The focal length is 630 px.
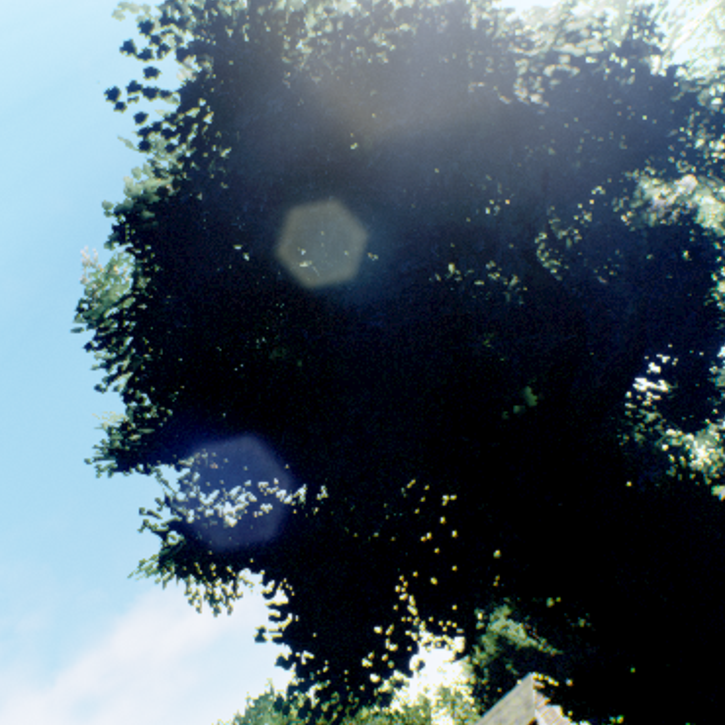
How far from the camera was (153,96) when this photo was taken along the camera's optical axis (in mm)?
13377

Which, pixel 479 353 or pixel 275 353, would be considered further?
pixel 275 353

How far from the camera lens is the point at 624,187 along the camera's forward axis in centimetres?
1977

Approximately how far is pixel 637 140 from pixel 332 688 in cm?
2030

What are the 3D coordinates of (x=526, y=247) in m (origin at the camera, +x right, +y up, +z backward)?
(4.73, 3.43, -19.30)

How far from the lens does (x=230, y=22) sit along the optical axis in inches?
533

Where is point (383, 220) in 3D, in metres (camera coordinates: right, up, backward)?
(0.48, 3.92, -17.30)

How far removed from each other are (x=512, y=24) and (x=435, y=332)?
27.5ft

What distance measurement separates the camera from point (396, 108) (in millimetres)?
12051

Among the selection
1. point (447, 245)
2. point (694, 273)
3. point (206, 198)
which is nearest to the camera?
point (206, 198)

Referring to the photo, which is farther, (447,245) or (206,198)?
(447,245)

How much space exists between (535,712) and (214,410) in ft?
115

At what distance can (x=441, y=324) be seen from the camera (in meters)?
19.6

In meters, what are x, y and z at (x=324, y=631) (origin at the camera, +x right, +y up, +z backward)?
(-1.56, -10.14, -23.89)

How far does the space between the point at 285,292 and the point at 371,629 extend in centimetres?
1205

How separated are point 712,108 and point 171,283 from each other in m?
19.1

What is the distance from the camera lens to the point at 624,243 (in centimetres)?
2263

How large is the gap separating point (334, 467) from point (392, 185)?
9.37 metres

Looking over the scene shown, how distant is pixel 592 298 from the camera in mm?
25244

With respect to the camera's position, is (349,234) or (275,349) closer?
(349,234)

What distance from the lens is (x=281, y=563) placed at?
20203 mm

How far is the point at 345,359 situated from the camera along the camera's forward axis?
22.2 m

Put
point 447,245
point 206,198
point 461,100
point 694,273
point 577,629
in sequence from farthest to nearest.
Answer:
point 694,273
point 577,629
point 447,245
point 206,198
point 461,100
